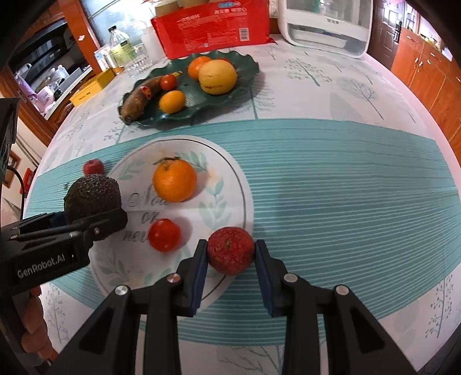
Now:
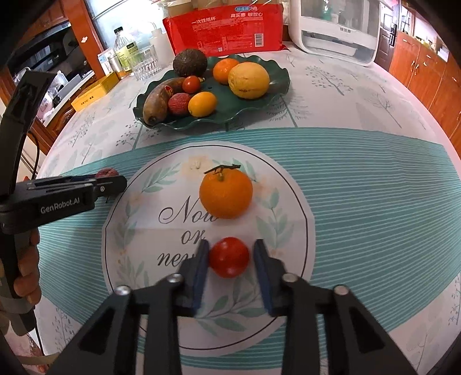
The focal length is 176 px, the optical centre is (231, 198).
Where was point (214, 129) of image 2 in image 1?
[181, 124]
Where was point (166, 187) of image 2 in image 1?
[135, 175]
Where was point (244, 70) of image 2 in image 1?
[209, 68]
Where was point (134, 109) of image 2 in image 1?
[119, 107]
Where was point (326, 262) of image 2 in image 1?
hidden
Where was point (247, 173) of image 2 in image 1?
[200, 163]
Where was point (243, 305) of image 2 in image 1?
hidden
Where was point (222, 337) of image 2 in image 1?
hidden
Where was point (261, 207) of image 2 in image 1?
[206, 194]
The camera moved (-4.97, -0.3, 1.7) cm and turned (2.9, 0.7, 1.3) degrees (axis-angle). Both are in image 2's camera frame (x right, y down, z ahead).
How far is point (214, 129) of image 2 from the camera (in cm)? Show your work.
Match in image 1: (181, 124)
Lens distortion: too large to triangulate
Depth: about 19.6 cm
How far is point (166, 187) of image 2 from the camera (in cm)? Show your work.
Match in image 1: (135, 175)
Lens distortion: too large to triangulate
Depth: about 16.7 cm
